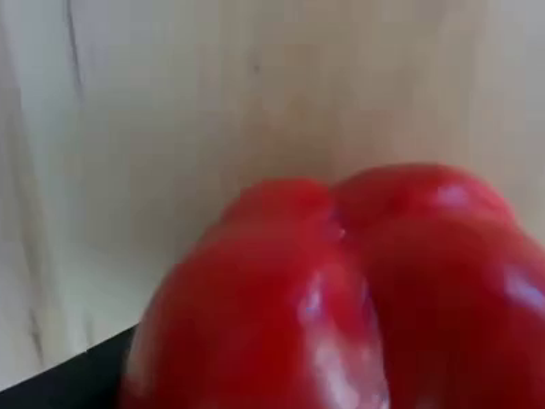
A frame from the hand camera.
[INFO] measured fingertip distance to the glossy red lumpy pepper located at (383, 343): 1.7 inches
